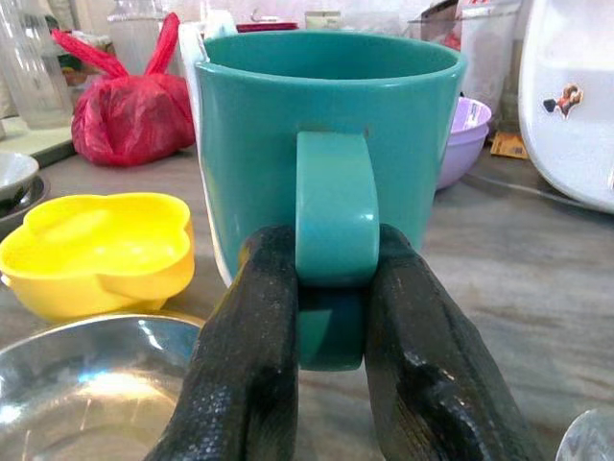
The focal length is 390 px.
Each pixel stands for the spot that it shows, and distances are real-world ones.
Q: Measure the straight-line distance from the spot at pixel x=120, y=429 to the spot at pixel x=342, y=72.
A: 18.3 cm
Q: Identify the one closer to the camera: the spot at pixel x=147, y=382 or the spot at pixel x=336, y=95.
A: the spot at pixel x=336, y=95
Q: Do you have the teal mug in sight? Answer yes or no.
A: yes
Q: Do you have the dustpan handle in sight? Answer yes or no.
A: no
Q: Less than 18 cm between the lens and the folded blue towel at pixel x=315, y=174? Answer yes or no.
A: not in this picture
